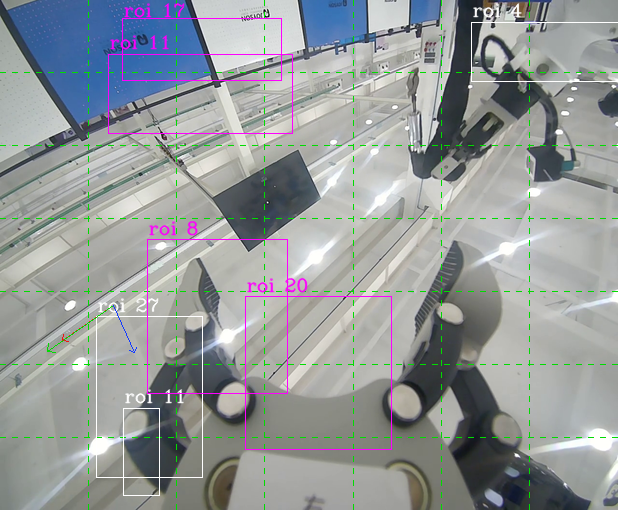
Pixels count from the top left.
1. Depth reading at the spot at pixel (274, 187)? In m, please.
Approximately 3.13 m
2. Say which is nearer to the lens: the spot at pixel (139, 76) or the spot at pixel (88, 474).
The spot at pixel (139, 76)
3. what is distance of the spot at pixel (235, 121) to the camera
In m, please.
Approximately 2.78 m
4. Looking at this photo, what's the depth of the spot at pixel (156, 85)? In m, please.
Approximately 2.17 m
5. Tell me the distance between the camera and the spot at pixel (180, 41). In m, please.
Approximately 2.11 m
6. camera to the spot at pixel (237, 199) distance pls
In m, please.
Approximately 2.90 m
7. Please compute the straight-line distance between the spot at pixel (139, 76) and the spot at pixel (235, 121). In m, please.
Approximately 1.03 m
